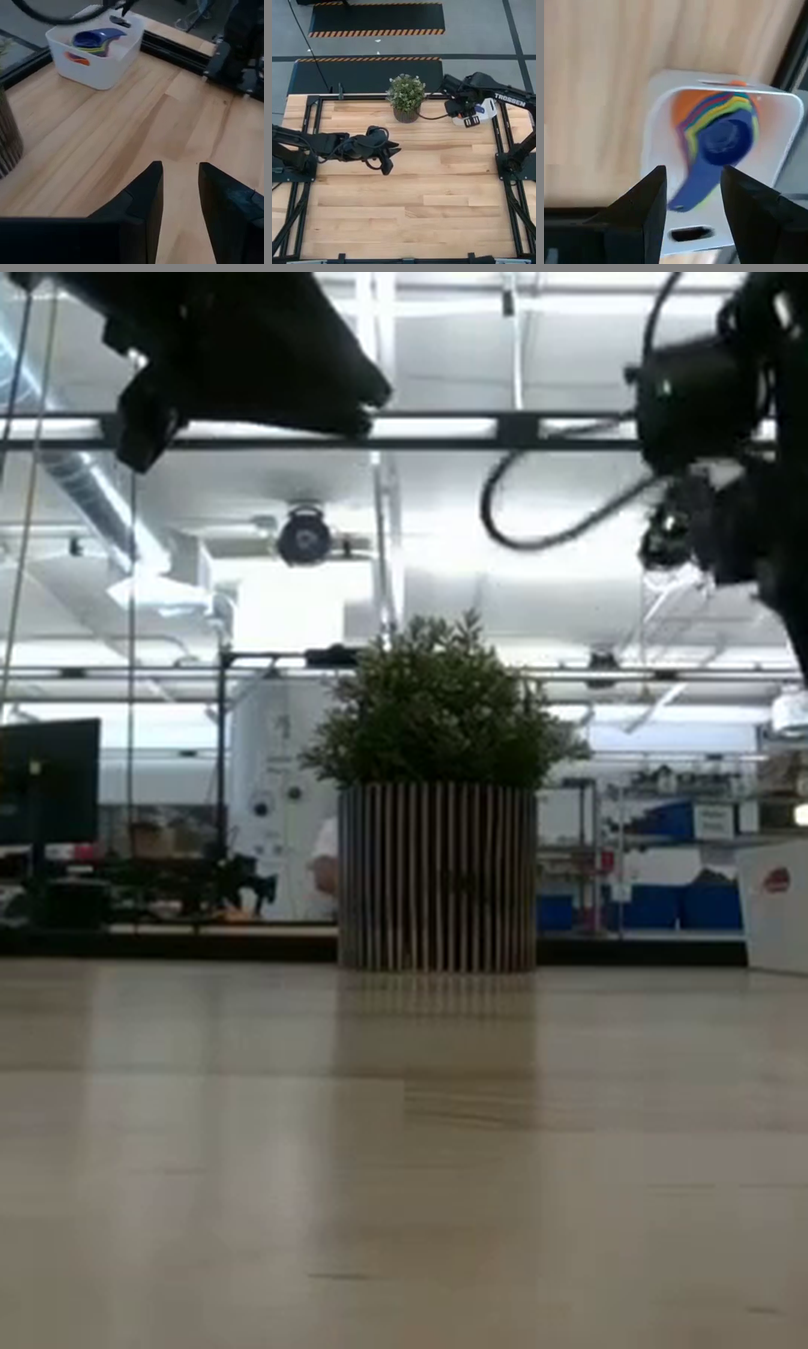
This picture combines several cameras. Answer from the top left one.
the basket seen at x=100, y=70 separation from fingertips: 384 mm
